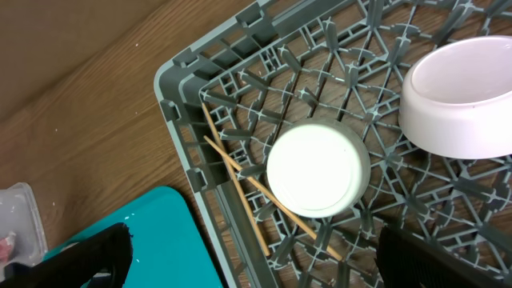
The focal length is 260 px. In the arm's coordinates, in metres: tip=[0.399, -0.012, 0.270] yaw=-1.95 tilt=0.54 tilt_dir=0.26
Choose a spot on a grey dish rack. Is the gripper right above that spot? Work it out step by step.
Grey dish rack: pixel (306, 58)
Where the gripper would land: (314, 177)
Offset right in the picture ≈ -0.024 m
Offset up in the picture ≈ 0.151 m
Picture right, in the arm's axes = (cos(yaw), sin(yaw)) = (cos(-1.95), sin(-1.95)) = (-0.370, -0.929)
Picture up, in the arm's axes = (-sin(yaw), cos(yaw)) = (0.929, -0.370)
Move = offset right × picture right + offset up × picture up = -0.024 × (-0.370, -0.929) + 0.151 × (0.929, -0.370) = (0.149, -0.034) m
Goal = tip + move = (0.399, -0.012) + (0.149, -0.034) = (0.548, -0.046) m
Distance to move = √(0.149² + (-0.034)²) = 0.153 m
Lined up (within 0.02 m)? 0.153 ≥ 0.02, so no
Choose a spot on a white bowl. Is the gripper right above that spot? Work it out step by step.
White bowl: pixel (456, 101)
Where the gripper would land: (314, 177)
Offset right in the picture ≈ 0.114 m
Offset up in the picture ≈ 0.070 m
Picture right, in the arm's axes = (cos(yaw), sin(yaw)) = (cos(-1.95), sin(-1.95)) = (-0.370, -0.929)
Picture up, in the arm's axes = (-sin(yaw), cos(yaw)) = (0.929, -0.370)
Move = offset right × picture right + offset up × picture up = 0.114 × (-0.370, -0.929) + 0.070 × (0.929, -0.370) = (0.023, -0.132) m
Goal = tip + move = (0.399, -0.012) + (0.023, -0.132) = (0.422, -0.144) m
Distance to move = √(0.023² + (-0.132)²) = 0.134 m
Lined up (within 0.02 m)? 0.134 ≥ 0.02, so no
